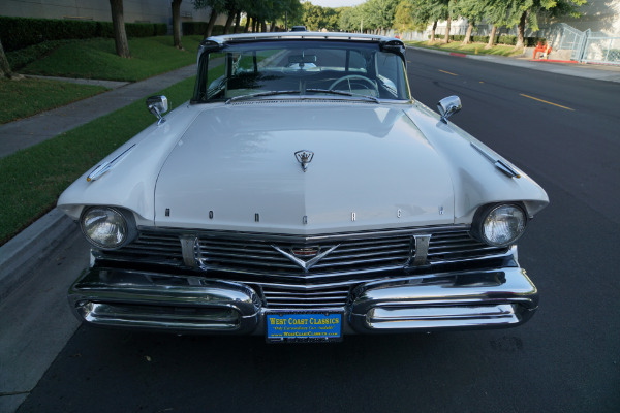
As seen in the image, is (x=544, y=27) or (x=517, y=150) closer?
(x=517, y=150)

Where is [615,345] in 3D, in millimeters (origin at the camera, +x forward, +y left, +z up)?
(2676, -1781, -811)

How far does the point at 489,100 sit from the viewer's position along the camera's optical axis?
11711 mm

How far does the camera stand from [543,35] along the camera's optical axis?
35.7m

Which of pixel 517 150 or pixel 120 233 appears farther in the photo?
pixel 517 150

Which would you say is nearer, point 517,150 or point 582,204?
point 582,204

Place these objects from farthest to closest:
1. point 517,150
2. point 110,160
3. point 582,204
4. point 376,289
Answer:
point 517,150 > point 582,204 > point 110,160 > point 376,289

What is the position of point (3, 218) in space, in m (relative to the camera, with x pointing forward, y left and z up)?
(3.96, 2.65, -0.10)

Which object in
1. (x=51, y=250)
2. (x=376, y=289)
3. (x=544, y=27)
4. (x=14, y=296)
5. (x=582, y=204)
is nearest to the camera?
(x=376, y=289)

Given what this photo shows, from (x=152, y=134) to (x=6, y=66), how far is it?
9.41m

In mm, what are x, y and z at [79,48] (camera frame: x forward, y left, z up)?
(15250, 7677, 5272)

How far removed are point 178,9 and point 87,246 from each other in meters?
22.1

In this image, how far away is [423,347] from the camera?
2.66 m

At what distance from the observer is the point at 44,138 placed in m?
6.70

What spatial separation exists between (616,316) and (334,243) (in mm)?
2111

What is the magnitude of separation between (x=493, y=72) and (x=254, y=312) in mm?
20395

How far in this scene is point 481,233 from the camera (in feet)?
7.16

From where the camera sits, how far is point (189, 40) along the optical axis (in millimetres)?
30641

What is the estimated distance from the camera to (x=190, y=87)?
39.4 ft

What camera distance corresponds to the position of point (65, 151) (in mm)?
5961

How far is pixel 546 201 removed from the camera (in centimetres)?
219

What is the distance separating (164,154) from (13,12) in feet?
63.1

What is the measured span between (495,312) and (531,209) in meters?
0.53
